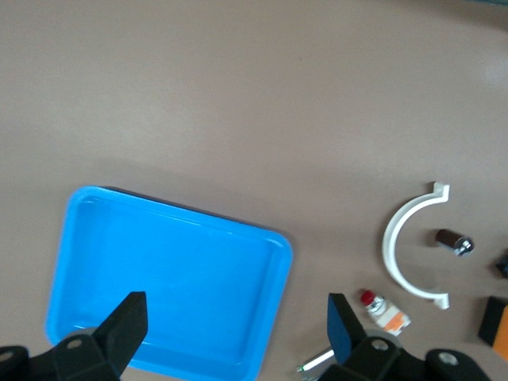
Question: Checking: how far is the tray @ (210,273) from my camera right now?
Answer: roughly 48.2 centimetres

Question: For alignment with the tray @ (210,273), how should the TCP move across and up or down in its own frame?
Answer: 6.2 centimetres to the left, 9.0 centimetres down

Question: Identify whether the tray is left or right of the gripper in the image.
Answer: left

